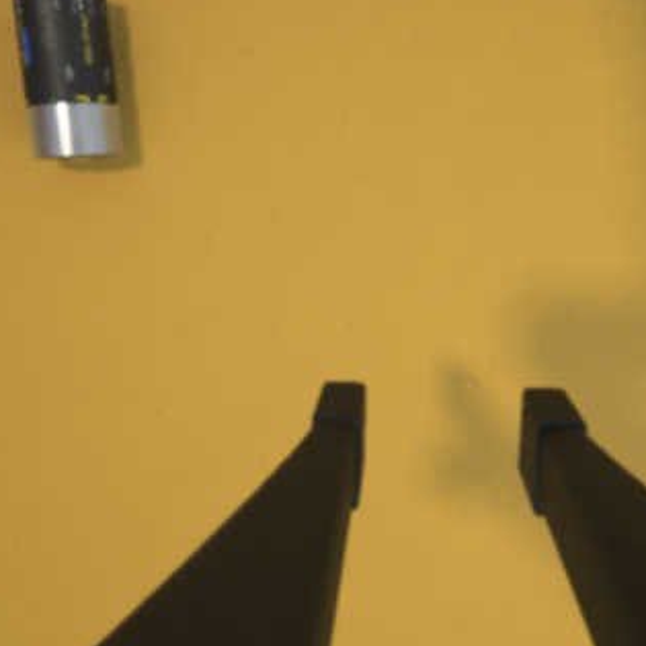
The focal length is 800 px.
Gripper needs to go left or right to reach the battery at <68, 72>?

Left.

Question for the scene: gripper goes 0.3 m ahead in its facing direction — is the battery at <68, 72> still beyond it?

No.

